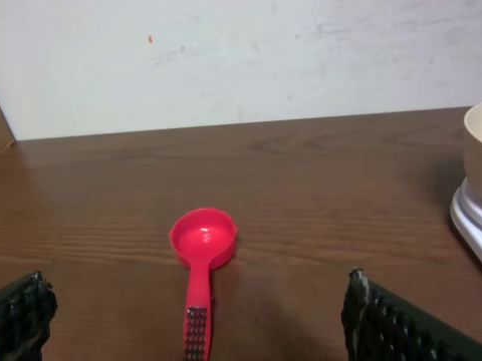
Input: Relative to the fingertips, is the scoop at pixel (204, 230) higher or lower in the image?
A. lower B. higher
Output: B
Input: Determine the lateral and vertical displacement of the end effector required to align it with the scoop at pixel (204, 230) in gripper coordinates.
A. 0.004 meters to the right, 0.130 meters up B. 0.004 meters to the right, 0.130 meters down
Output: B
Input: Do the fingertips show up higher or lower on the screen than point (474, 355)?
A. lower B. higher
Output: B
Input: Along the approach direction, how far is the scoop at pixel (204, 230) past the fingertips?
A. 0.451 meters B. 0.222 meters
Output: B
